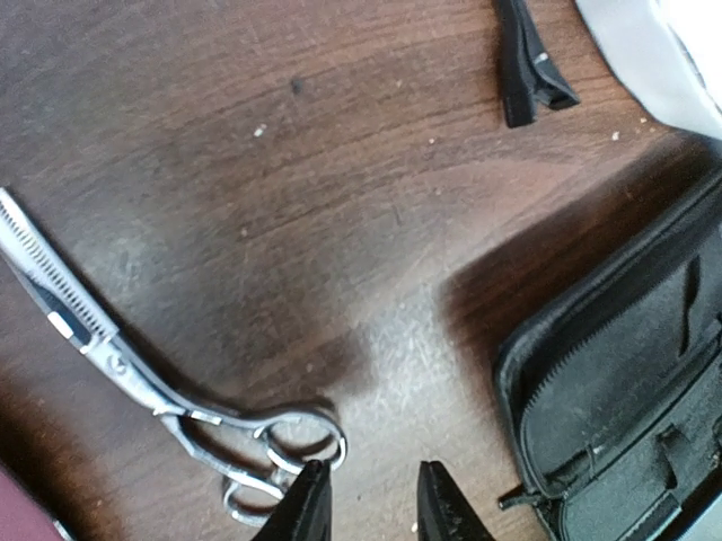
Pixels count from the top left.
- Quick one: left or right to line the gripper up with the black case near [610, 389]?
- Right.
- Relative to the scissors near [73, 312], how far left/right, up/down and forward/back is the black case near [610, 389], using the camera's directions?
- 7.7 inches to the right / 1.5 inches down / 1.7 inches forward.
